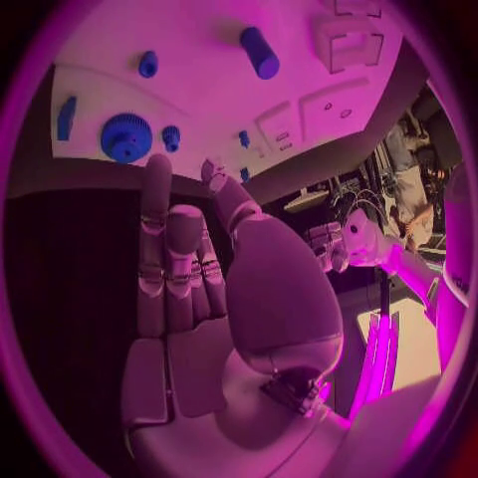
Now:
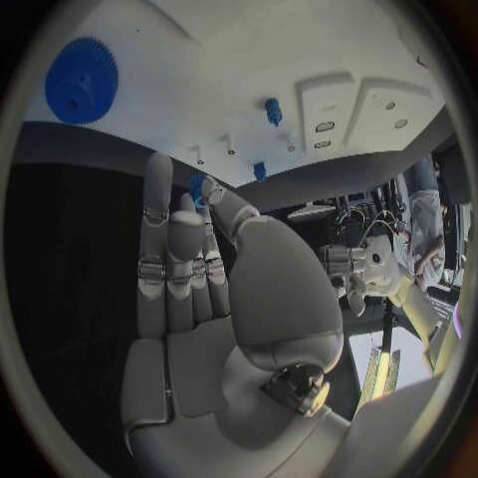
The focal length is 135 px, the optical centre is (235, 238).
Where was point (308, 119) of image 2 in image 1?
[269, 136]
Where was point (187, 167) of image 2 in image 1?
[192, 181]
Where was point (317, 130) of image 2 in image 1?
[277, 140]
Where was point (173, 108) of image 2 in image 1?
[183, 148]
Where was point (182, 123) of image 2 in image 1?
[189, 156]
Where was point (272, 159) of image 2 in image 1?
[252, 164]
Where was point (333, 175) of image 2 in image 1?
[308, 165]
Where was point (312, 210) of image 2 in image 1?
[307, 198]
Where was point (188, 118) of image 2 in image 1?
[192, 152]
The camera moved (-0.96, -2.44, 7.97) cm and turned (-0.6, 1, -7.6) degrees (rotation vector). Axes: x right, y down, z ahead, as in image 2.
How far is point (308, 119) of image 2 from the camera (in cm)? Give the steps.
In image 1: (269, 136)
Lens distortion: too large to triangulate
Depth by eye: about 10.7 cm
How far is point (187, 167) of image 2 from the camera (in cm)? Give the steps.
In image 1: (192, 181)
Lens distortion: too large to triangulate
Depth by eye: about 19.6 cm
